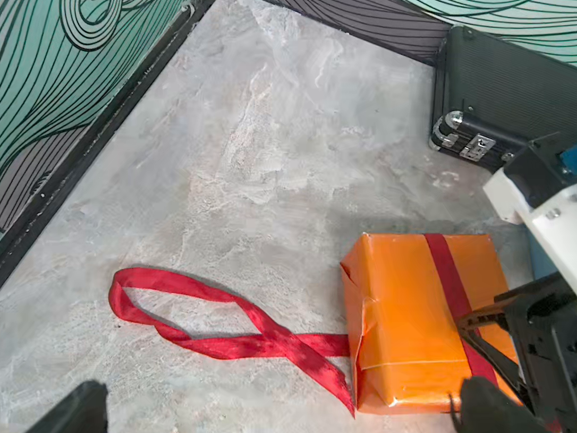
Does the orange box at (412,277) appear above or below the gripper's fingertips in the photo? above
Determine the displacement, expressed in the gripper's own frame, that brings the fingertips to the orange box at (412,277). right 4.4 inches, down 4.6 inches, forward 7.2 inches
